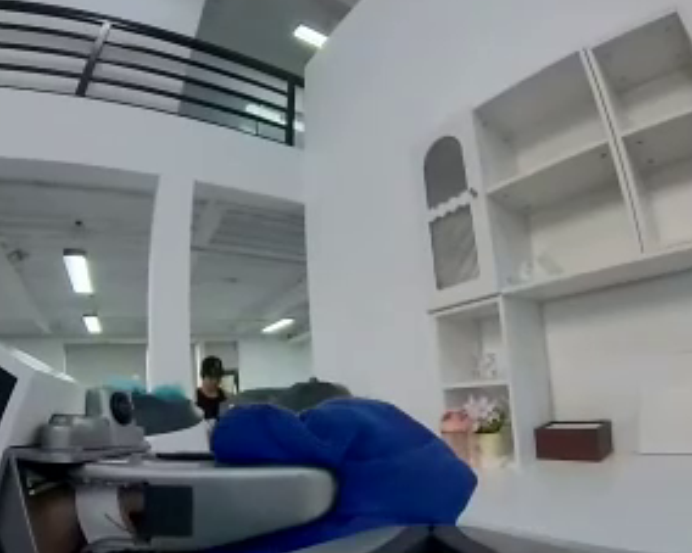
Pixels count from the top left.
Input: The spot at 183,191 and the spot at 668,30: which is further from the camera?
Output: The spot at 183,191.
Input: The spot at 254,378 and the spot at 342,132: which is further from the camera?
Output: The spot at 254,378.
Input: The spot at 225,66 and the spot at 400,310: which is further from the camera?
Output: The spot at 225,66.
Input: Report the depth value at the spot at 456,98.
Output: Roughly 1.56m.
